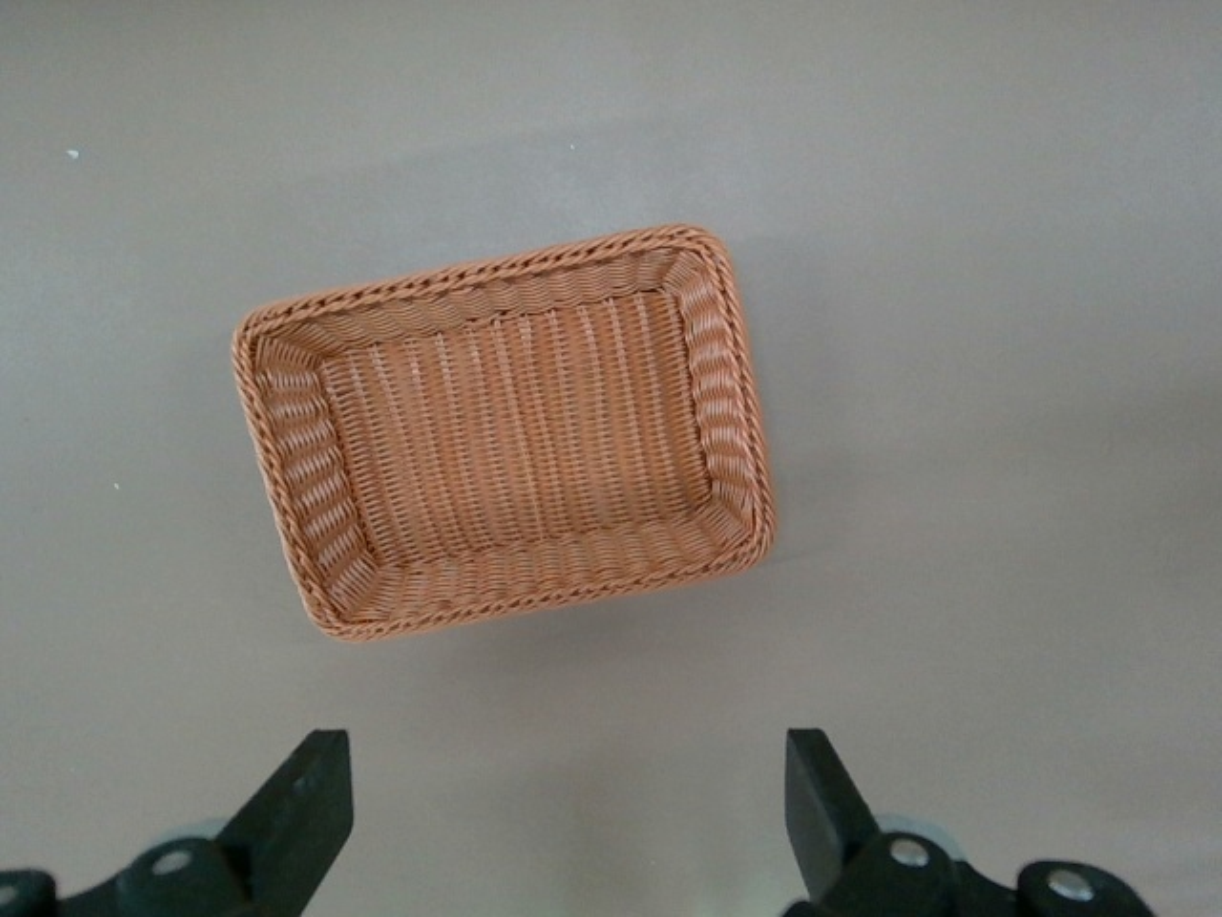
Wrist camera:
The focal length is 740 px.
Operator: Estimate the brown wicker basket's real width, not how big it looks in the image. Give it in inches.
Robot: Somewhere near 9.4 inches.
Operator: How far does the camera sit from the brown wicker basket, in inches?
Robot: Roughly 22.1 inches from the viewpoint.
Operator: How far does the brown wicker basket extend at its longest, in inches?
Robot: It comes to about 13.5 inches.
